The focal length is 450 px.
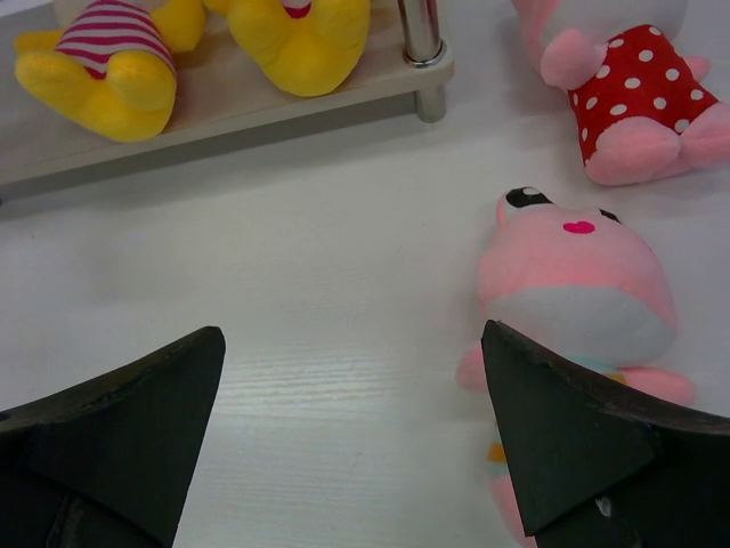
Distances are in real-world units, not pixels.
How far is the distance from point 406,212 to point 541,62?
137 millimetres

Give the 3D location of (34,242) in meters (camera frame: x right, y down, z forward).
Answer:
(-0.324, -0.034, 0.434)

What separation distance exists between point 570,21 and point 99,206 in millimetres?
426

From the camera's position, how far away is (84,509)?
3.04 inches

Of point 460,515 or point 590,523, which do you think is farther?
point 460,515

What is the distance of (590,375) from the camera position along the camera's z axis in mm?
98

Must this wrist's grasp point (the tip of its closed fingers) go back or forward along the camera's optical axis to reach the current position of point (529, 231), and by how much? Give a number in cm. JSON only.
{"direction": "forward", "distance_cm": 9.8}

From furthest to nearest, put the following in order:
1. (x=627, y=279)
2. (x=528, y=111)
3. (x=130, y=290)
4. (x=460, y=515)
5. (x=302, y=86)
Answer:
(x=130, y=290)
(x=528, y=111)
(x=302, y=86)
(x=460, y=515)
(x=627, y=279)

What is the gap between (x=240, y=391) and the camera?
1.101 ft

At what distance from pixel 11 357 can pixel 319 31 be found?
1.249 ft

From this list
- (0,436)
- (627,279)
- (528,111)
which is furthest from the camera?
(528,111)

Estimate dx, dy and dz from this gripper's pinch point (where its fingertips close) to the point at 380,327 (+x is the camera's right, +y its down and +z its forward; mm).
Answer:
(15, 17, 179)

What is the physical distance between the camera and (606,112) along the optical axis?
27.5 cm

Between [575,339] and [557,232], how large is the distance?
0.057 metres

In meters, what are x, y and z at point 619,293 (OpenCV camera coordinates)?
(0.121, 0.008, 0.214)

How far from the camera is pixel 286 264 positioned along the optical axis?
1.190 feet

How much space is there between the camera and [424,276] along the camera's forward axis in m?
0.333

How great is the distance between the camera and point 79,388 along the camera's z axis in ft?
0.305

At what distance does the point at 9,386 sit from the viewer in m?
0.384

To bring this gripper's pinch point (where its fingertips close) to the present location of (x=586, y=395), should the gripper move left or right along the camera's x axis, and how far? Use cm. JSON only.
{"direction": "right", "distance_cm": 4.7}

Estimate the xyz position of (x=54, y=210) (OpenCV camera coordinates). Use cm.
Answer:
(-31.1, -6.6, 44.3)

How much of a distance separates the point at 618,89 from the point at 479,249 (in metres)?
0.132

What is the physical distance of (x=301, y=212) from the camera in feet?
1.234

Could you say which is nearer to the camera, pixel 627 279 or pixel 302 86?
pixel 627 279

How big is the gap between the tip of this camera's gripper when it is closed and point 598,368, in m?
0.149

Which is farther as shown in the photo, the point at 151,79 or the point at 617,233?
the point at 151,79

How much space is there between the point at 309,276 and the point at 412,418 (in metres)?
0.132
